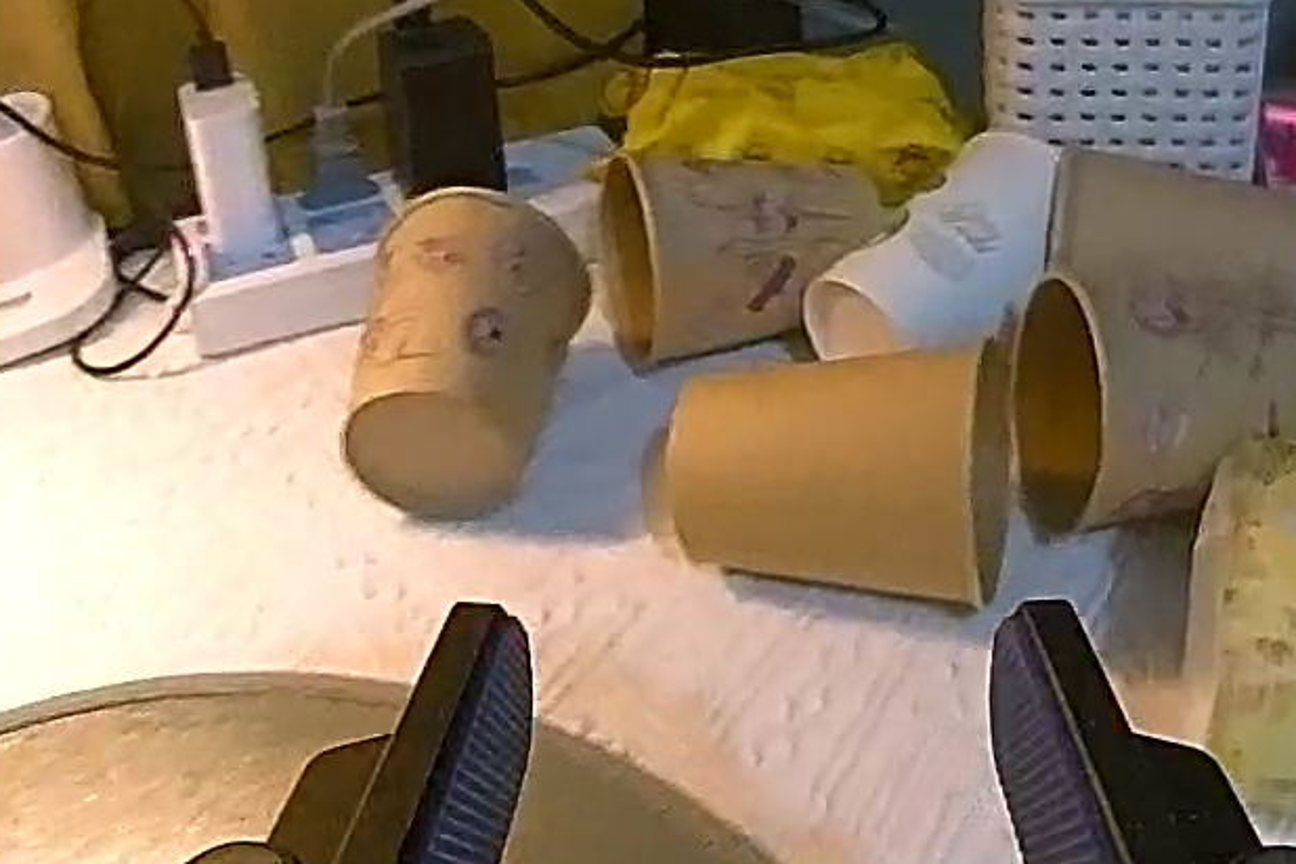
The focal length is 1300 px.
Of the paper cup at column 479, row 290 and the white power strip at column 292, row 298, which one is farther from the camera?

The white power strip

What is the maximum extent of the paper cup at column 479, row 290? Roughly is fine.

10 centimeters

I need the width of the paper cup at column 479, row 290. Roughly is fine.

6 centimeters

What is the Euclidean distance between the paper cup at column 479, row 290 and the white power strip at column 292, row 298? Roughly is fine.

12 centimeters

